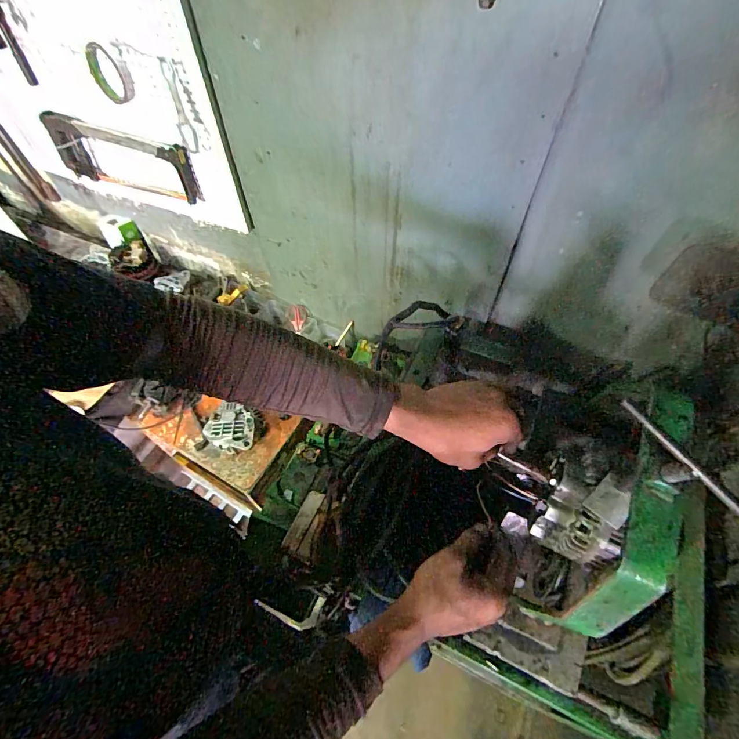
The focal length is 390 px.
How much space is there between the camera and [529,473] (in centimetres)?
45.8

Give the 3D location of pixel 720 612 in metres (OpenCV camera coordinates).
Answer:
(0.541, 0.375, 0.607)

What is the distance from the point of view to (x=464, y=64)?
514 mm

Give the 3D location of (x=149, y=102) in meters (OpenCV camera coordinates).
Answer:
(-0.423, -0.513, 0.756)

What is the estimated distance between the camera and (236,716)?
1.147ft

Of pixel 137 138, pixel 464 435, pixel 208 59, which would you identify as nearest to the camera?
pixel 464 435

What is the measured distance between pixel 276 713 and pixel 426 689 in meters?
1.04

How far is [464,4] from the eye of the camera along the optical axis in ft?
1.55

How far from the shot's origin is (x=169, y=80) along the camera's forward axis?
0.70m

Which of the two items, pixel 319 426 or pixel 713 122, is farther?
pixel 319 426

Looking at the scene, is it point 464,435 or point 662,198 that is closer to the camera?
point 464,435

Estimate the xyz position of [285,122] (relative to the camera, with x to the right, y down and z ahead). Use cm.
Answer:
(-14.6, -43.1, 68.7)

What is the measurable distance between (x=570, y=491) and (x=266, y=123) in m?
0.76

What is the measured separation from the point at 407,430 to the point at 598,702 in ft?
1.44

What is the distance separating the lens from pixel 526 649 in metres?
0.49

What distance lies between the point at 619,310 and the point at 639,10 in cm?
42.0

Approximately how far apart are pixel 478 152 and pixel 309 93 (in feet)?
0.95

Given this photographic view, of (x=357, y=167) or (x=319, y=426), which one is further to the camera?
(x=319, y=426)

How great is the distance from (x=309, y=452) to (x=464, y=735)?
928mm

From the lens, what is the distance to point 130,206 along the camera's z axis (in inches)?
45.41

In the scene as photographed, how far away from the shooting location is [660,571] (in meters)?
0.32

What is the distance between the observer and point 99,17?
656 millimetres

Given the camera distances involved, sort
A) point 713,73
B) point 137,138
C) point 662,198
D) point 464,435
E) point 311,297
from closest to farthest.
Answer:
point 464,435 → point 713,73 → point 662,198 → point 137,138 → point 311,297
